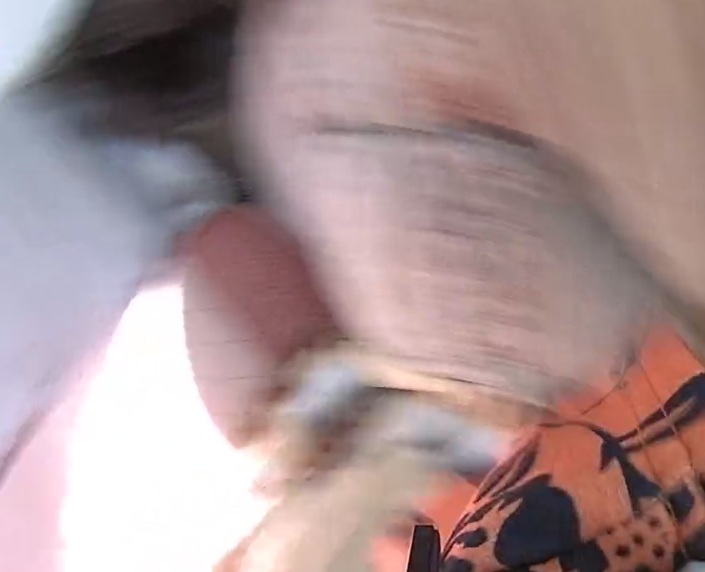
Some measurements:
Operator: For the log: distance between pixel 696,23 and pixel 622,284 in m?
Robot: 0.112 meters or so.
Operator: distance from pixel 453,88 to pixel 121,143 in m?
Robot: My estimate is 0.472 meters.
Operator: Which sits further from the lens, pixel 683,232 or pixel 622,284?
Robot: Pixel 622,284 is the farther one.
Operator: Relative to pixel 453,88, how far back does pixel 311,179 sit in m?
Robot: That's about 0.238 meters.
Operator: Could you estimate how far pixel 121,143 is from the camera in m?
Robot: 0.576 meters from the camera.
